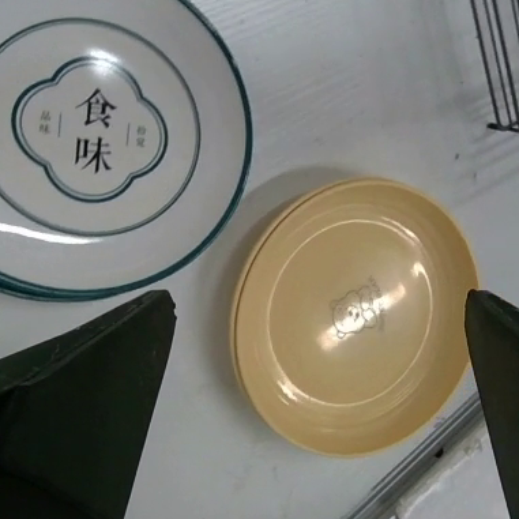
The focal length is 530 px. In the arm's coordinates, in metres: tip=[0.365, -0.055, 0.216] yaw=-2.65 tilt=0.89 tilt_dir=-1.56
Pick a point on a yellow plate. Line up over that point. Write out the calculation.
Yellow plate: at (353, 312)
Spot straight below the gripper: (168, 238)
Gap right in the picture ≈ 0.136 m
Gap up in the picture ≈ -0.065 m
Picture right, in the arm's axes = (cos(yaw), sin(yaw)) = (cos(-2.65), sin(-2.65)) = (-0.882, -0.472)
Picture up, in the arm's axes = (-sin(yaw), cos(yaw)) = (0.472, -0.882)
Move = gap right × picture right + gap up × picture up = 0.136 × (-0.882, -0.472) + (-0.065) × (0.472, -0.882) = (-0.151, -0.007) m
Target = tip + move = (0.365, -0.055) + (-0.151, -0.007) = (0.214, -0.062) m
Length of the move = √((-0.151)² + (-0.007)²) = 0.151 m
Lined up before the move (within 0.02 m)? 0.151 ≥ 0.02, so no
